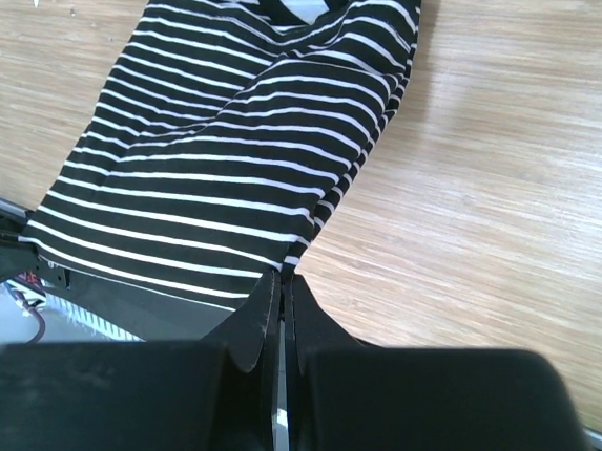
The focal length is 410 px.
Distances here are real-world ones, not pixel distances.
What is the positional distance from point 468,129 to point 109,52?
289mm

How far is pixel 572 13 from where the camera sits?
205 millimetres

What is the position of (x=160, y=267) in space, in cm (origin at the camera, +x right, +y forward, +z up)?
(-6.3, 18.2, -1.9)

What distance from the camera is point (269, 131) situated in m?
0.187

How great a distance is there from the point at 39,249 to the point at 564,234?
299 millimetres

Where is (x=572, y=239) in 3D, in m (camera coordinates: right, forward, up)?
(0.157, 0.240, -0.008)

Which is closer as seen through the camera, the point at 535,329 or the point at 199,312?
the point at 535,329

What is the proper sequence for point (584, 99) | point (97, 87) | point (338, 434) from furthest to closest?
point (97, 87)
point (584, 99)
point (338, 434)

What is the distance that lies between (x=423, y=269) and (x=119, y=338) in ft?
1.190

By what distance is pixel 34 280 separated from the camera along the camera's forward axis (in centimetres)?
51.6

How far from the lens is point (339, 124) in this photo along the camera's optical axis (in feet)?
0.602

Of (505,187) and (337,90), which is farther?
(505,187)

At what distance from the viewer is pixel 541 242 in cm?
24.8

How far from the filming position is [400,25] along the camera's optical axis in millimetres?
207

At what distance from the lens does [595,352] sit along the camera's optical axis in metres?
0.256

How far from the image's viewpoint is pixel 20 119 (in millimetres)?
421

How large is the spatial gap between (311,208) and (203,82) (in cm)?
12.6

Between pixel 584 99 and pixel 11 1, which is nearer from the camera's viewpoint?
pixel 584 99

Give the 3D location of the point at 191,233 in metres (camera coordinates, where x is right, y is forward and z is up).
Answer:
(-0.048, 0.178, -0.003)

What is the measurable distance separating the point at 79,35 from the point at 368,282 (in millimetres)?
320

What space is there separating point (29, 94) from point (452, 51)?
0.396 m

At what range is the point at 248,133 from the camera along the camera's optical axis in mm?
190

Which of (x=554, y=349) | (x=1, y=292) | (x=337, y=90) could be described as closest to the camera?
(x=337, y=90)
